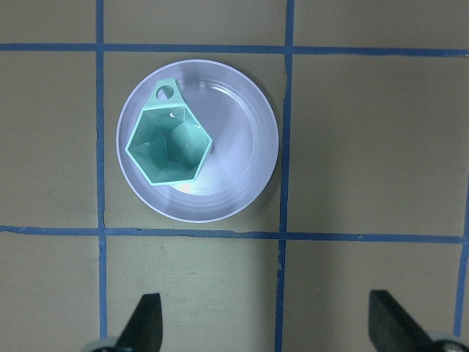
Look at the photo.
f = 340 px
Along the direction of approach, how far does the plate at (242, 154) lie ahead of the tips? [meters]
0.289 m
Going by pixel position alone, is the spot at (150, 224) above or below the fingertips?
above
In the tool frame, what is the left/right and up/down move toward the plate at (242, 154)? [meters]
left 0.004 m / up 0.057 m
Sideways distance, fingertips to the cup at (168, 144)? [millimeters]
left 102 mm
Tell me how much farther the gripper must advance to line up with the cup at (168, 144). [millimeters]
290 mm
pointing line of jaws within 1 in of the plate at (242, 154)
no
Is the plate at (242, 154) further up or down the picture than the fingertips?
up
